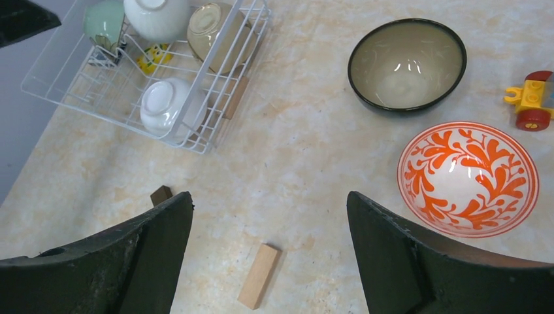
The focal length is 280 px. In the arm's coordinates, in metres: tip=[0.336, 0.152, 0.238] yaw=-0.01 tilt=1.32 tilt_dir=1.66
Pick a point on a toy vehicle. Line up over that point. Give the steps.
Toy vehicle: at (532, 99)
Where the gripper would land: (338, 248)
Gap right in the picture ~ 0.223 m
Gap up in the picture ~ 0.135 m
Picture right, in the arm's axes = (cos(yaw), sin(yaw)) = (cos(-0.01), sin(-0.01)) = (1.000, -0.010)
Picture up, in the arm's axes = (-sin(yaw), cos(yaw)) = (0.010, 1.000)
Move = gap right * picture right + gap up * picture up = 0.223 * (1.000, -0.010) + 0.135 * (0.010, 1.000) = (0.224, 0.133) m
Goal = tip + move = (0.336, 0.152) + (0.224, 0.133) = (0.560, 0.285) m
Distance to move = sqrt(0.224**2 + 0.133**2) = 0.261 m
Lined up to begin with (within 0.02 m)? 0.261 >= 0.02, so no
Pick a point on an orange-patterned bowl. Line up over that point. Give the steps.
Orange-patterned bowl: at (468, 178)
Where the gripper would land: (338, 248)
Gap right in the picture ~ 0.150 m
Gap up in the picture ~ 0.064 m
Picture right, in the arm's axes = (cos(yaw), sin(yaw)) = (cos(-0.01), sin(-0.01)) = (1.000, -0.010)
Picture up, in the arm's axes = (-sin(yaw), cos(yaw)) = (0.010, 1.000)
Move = gap right * picture right + gap up * picture up = 0.150 * (1.000, -0.010) + 0.064 * (0.010, 1.000) = (0.151, 0.062) m
Goal = tip + move = (0.336, 0.152) + (0.151, 0.062) = (0.487, 0.214) m
Distance to move = sqrt(0.151**2 + 0.062**2) = 0.163 m
Lined up to begin with (within 0.02 m)? 0.163 >= 0.02, so no
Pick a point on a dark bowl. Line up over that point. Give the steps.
Dark bowl: at (406, 64)
Where the gripper would land: (338, 248)
Gap right in the picture ~ 0.114 m
Gap up in the picture ~ 0.215 m
Picture right, in the arm's axes = (cos(yaw), sin(yaw)) = (cos(-0.01), sin(-0.01)) = (1.000, -0.010)
Picture up, in the arm's axes = (-sin(yaw), cos(yaw)) = (0.010, 1.000)
Move = gap right * picture right + gap up * picture up = 0.114 * (1.000, -0.010) + 0.215 * (0.010, 1.000) = (0.116, 0.214) m
Goal = tip + move = (0.336, 0.152) + (0.116, 0.214) = (0.452, 0.366) m
Distance to move = sqrt(0.116**2 + 0.214**2) = 0.243 m
Lined up to begin with (within 0.02 m)? 0.243 >= 0.02, so no
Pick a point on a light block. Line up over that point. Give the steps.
Light block: at (259, 277)
Where the gripper would land: (338, 248)
Gap right in the picture ~ -0.096 m
Gap up in the picture ~ -0.030 m
Picture right, in the arm's axes = (cos(yaw), sin(yaw)) = (cos(-0.01), sin(-0.01)) = (1.000, -0.010)
Picture up, in the arm's axes = (-sin(yaw), cos(yaw)) = (0.010, 1.000)
Move = gap right * picture right + gap up * picture up = -0.096 * (1.000, -0.010) + (-0.030) * (0.010, 1.000) = (-0.096, -0.029) m
Goal = tip + move = (0.336, 0.152) + (-0.096, -0.029) = (0.240, 0.123) m
Distance to move = sqrt((-0.096)**2 + (-0.029)**2) = 0.100 m
Lined up to begin with (within 0.02 m)? 0.100 >= 0.02, so no
